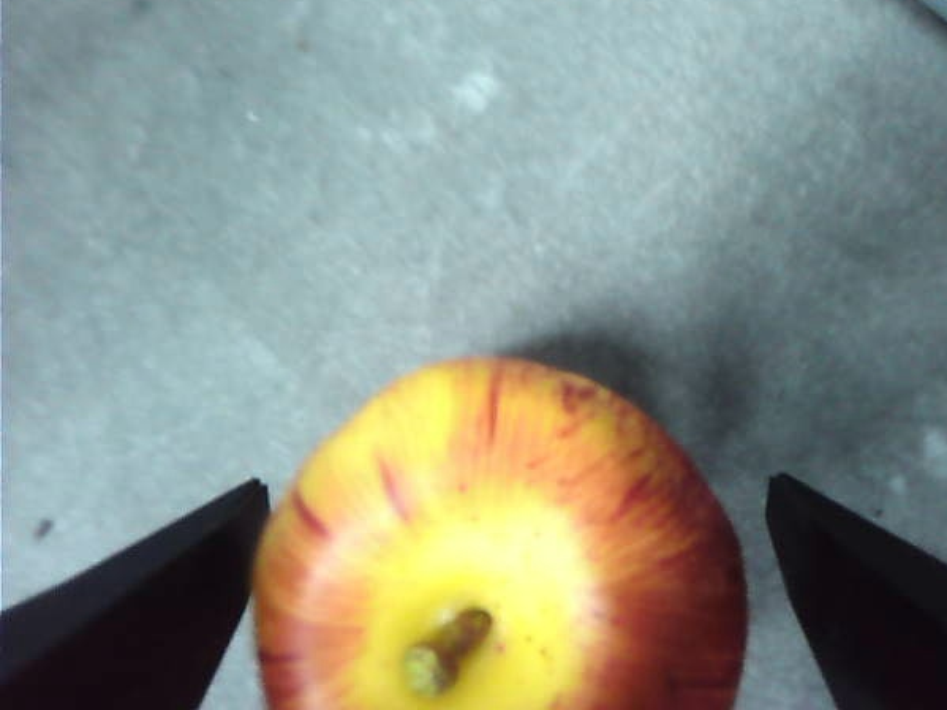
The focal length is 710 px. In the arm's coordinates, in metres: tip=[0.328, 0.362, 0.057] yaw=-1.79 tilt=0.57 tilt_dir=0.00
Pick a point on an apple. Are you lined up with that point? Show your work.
Apple: pixel (500, 543)
Going straight down, the gripper lands at: (524, 499)
Offset right in the image ≈ 0.002 m
Offset up in the image ≈ -0.004 m
Image right, in the arm's axes = (cos(yaw), sin(yaw)) = (cos(-1.79), sin(-1.79)) = (-0.217, -0.976)
Image up, in the arm's axes = (-sin(yaw), cos(yaw)) = (0.976, -0.217)
Move = offset right × image right + offset up × image up = 0.002 × (-0.217, -0.976) + (-0.004) × (0.976, -0.217) = (-0.004, -0.001) m
Goal = tip + move = (0.328, 0.362) + (-0.004, -0.001) = (0.324, 0.361) m
Length of the move = √((-0.004)² + (-0.001)²) = 0.004 m
Lined up (within 0.02 m)? 0.004 < 0.02, so yes
